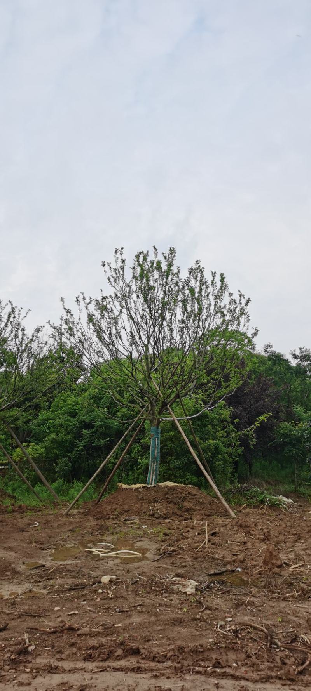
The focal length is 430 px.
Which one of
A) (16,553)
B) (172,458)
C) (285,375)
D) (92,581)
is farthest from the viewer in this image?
(285,375)

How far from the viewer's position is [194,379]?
10266mm

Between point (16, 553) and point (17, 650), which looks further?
point (16, 553)

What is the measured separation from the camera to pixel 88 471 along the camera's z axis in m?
15.0

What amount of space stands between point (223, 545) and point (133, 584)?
1.85 meters

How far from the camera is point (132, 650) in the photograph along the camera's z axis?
2.99m

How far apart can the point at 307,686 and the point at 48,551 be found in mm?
4497

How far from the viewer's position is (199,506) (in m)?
8.43

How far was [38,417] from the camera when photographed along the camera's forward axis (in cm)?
1623

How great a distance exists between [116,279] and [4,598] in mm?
6918

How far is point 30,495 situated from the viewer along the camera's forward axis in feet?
41.0

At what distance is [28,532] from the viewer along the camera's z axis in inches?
288

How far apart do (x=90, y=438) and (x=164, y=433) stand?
10.9 ft

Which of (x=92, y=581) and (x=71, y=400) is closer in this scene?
(x=92, y=581)

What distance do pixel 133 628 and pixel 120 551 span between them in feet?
8.51

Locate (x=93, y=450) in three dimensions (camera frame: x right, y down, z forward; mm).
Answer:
(-2132, 3638, 14891)

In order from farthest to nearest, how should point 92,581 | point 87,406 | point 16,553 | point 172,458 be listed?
point 87,406 > point 172,458 > point 16,553 > point 92,581

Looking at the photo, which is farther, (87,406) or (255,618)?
(87,406)

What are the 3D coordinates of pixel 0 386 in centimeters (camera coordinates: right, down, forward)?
(-378, 99, 1050)

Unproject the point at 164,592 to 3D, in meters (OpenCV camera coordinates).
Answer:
(0.09, 2.44, 4.24)

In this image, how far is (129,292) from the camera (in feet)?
31.9

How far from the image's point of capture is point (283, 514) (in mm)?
8969

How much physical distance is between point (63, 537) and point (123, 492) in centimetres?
269
